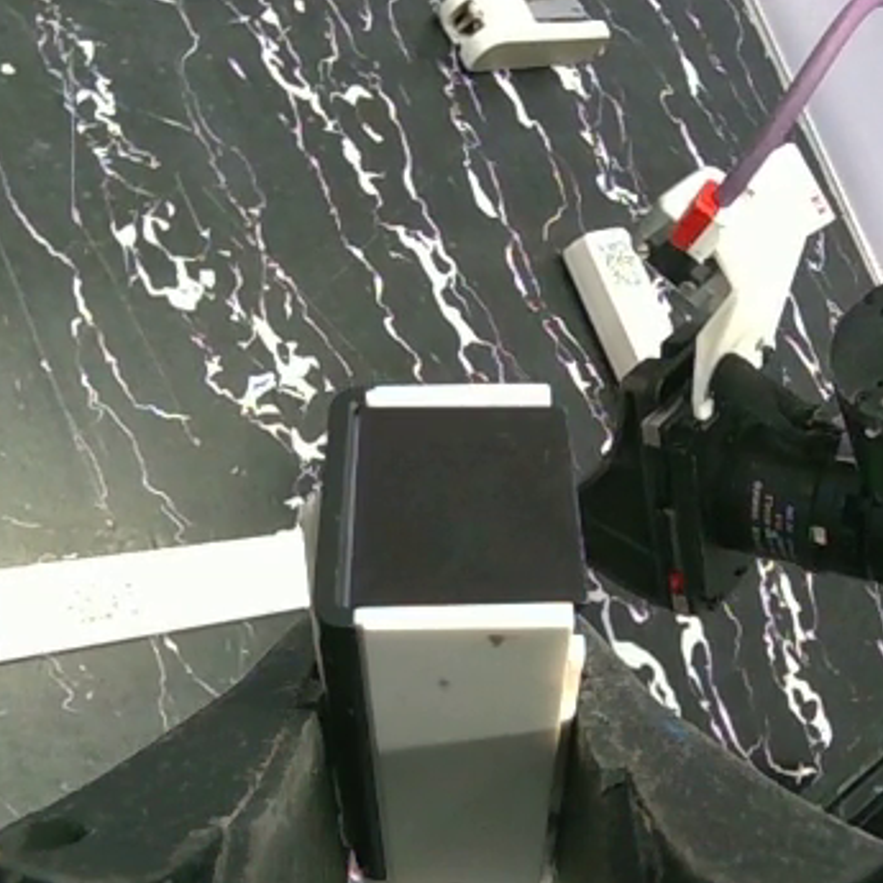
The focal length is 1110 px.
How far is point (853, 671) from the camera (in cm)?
62.1
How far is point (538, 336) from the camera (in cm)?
54.3
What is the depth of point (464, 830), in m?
0.123
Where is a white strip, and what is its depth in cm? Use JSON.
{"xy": [62, 607], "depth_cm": 35.8}
